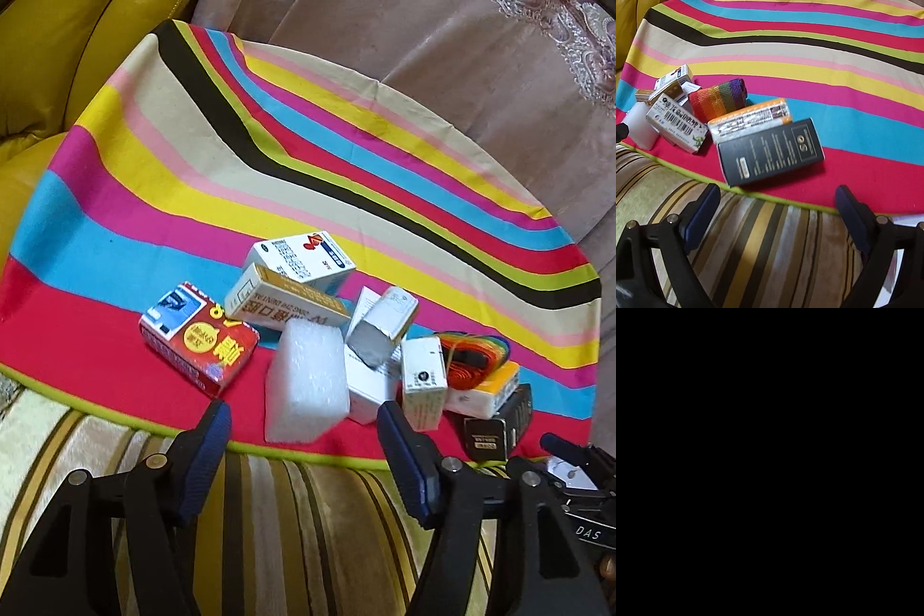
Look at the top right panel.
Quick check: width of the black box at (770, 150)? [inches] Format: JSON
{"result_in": 1.4}
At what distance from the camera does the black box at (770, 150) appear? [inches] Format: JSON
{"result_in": 5.1}
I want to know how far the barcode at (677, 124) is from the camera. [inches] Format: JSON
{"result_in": 6.0}
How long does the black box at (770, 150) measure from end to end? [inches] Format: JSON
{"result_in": 3.2}
